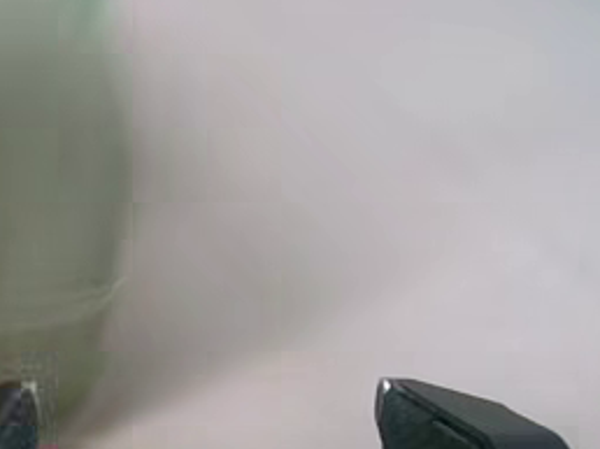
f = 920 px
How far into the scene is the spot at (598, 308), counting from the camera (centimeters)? The camera is 30.0 centimeters from the spot at (598, 308).
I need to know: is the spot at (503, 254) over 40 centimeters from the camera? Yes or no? No
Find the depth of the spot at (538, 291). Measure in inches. The camera is 11.7 inches from the spot at (538, 291).
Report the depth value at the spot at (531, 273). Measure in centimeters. I'd say 30.1 centimeters.
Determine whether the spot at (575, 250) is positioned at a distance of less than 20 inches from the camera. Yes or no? Yes
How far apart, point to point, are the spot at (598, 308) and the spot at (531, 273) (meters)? About 0.022 meters apart.
